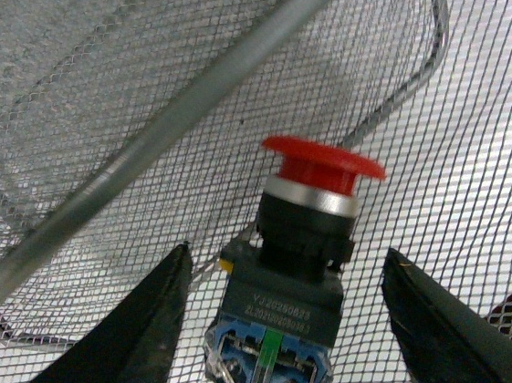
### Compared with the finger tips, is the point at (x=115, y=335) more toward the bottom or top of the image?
The point at (x=115, y=335) is closer to the bottom edge than the finger tips.

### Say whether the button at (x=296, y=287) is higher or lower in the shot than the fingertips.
The button at (x=296, y=287) is lower in the shot.

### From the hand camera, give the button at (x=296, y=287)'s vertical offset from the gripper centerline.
It's 7 mm down.

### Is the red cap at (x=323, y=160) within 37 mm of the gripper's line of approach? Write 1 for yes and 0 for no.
1

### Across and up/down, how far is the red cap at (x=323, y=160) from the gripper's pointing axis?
It's 11 mm right and 24 mm up.

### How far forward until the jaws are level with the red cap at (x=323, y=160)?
Looks like 7 mm.

